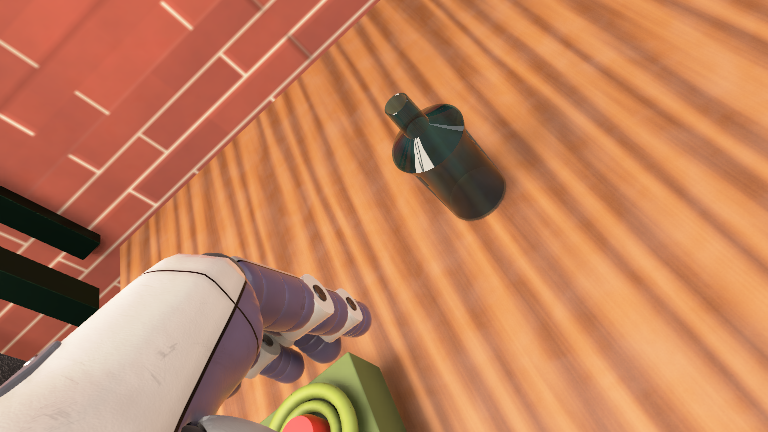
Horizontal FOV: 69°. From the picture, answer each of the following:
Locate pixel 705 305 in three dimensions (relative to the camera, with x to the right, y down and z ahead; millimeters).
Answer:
(275, 76, 481)

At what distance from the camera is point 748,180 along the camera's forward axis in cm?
51.0

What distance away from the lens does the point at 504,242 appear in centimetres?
63.0

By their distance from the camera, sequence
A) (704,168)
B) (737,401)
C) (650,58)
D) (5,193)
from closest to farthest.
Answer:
(737,401) → (704,168) → (650,58) → (5,193)

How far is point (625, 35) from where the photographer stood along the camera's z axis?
0.673 metres

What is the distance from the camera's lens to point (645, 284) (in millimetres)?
518

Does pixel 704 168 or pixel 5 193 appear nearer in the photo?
pixel 704 168

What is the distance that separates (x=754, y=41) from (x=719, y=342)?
319 mm

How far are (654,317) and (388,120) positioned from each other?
0.489 metres

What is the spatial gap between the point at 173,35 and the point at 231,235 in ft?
1.341

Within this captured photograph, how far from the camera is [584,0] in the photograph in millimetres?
741

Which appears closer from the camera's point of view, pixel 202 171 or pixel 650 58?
pixel 650 58

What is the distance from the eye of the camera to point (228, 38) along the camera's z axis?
3.597ft

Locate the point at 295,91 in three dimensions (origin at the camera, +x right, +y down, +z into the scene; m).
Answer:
(-0.168, -0.236, 1.069)

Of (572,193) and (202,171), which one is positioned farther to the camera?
(202,171)

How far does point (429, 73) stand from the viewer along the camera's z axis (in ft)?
2.812

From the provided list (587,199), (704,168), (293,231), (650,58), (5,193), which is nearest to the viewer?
(704,168)

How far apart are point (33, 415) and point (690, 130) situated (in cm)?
61.6

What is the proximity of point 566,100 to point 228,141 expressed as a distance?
790 millimetres

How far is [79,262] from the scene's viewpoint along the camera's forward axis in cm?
128.9

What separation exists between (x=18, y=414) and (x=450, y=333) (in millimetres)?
560

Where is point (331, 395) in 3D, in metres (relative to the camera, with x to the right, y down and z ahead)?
(-0.052, 0.179, 0.562)

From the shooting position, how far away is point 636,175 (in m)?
0.576
